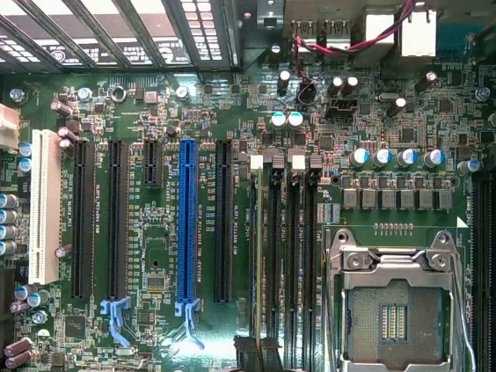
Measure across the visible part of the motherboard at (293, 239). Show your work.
Actual size ≈ 27.2 cm
Opposite edges: (5, 240), (473, 239)
Apparent size = √((473 − 5)² + (240 − 239)²) = 468 px
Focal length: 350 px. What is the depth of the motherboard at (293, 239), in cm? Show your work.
Depth = focal length × actual size / apparent size = 350 × 27.2 / 468 = 20.3 cm
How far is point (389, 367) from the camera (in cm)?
19.2
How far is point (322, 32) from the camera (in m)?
0.187
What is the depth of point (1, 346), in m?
0.193
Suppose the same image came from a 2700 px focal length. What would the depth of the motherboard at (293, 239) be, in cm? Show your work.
Depth = focal length × actual size / apparent size = 2700 × 27.2 / 468 = 156.9 cm
